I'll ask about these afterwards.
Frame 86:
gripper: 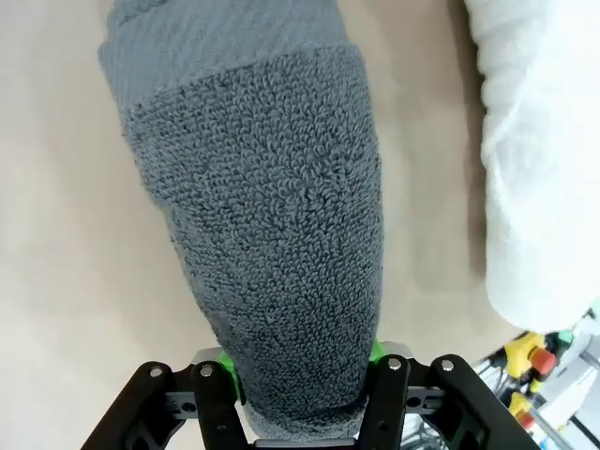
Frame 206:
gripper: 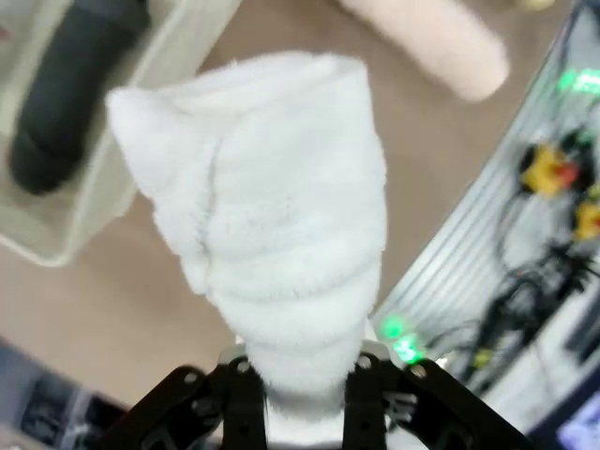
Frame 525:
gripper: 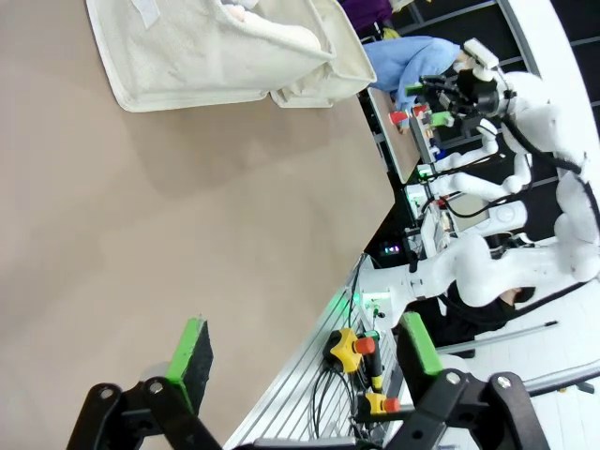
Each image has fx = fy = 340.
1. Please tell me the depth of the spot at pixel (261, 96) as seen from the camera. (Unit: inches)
About 19 inches
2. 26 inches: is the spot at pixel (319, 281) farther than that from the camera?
No
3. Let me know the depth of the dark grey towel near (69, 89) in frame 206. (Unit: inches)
About 9 inches
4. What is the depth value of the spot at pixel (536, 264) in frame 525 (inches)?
About 28 inches
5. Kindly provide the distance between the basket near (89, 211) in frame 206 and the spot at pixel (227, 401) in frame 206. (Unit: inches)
About 7 inches
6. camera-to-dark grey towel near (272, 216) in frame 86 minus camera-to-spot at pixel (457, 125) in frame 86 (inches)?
About -4 inches
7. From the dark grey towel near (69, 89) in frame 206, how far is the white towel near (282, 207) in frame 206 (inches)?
About 10 inches
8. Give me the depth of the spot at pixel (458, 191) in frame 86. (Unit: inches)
About 8 inches
